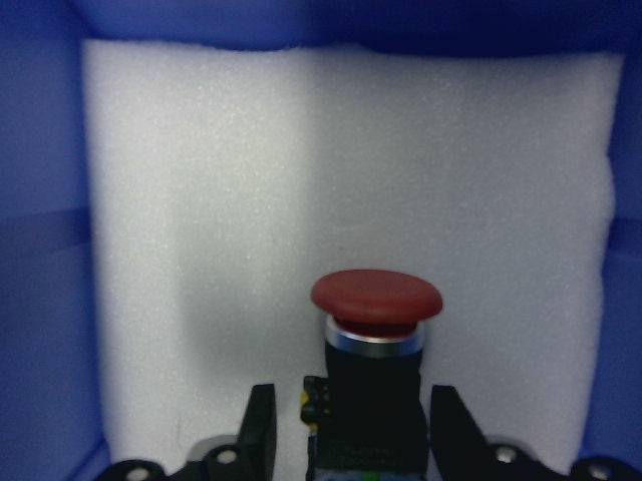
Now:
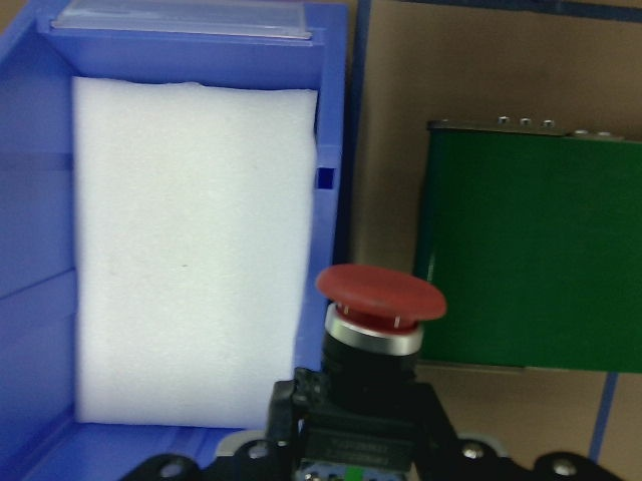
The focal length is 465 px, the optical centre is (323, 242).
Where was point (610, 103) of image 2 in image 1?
out of view
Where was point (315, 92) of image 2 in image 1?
[619, 55]
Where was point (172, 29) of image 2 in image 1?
out of view
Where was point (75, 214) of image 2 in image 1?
[101, 336]
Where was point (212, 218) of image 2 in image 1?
hidden
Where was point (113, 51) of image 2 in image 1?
out of view
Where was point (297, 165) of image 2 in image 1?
[575, 217]
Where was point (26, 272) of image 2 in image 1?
out of view
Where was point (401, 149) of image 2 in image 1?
out of view
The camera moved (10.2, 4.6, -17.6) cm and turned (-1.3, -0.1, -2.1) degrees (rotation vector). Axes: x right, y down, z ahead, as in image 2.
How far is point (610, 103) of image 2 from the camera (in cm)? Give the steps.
In image 1: out of view, so can't triangulate
Depth ≈ 35.0 cm
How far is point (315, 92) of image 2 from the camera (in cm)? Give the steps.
In image 1: (619, 55)
Lens distortion: small
Without the rotation = (619, 55) rotated by (1.3, 0.1, 2.1) degrees = (630, 54)
Disparity in x = 630 - 315 = 315 px
Pixels from centre = 630 - 323 = 307 px
Depth = (focal length · move right - pixels from centre · move ahead) / disparity = (465 · 10.2 - 307 · (-17.6)) / 315 = (4743 - (-5403.2)) / 315 = 10146.2 / 315 = 32.2 cm
